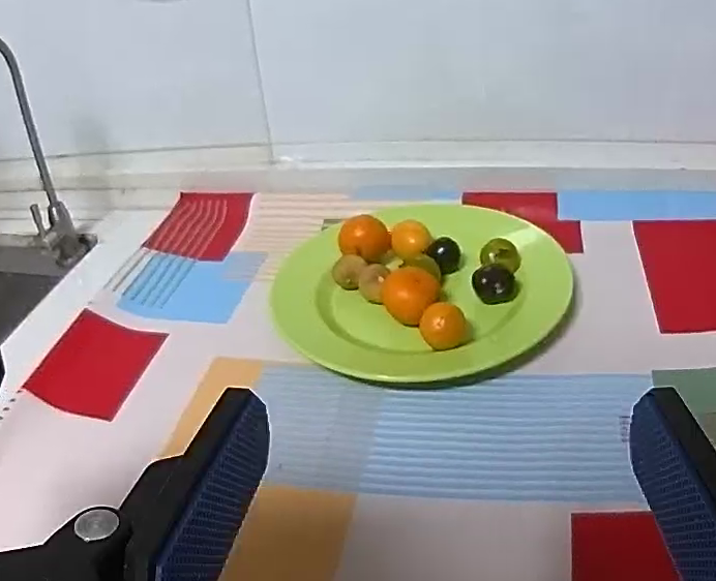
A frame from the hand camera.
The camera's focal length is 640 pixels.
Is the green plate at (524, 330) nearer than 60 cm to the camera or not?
Yes.
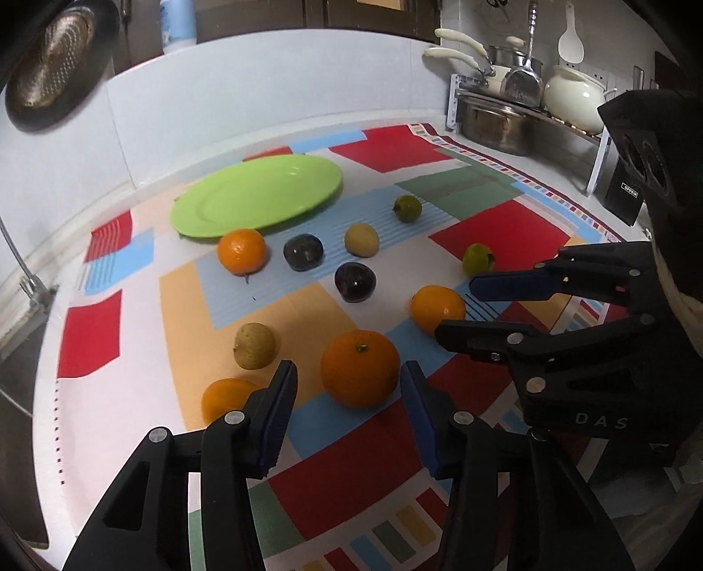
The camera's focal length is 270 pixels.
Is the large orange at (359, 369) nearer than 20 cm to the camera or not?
Yes.
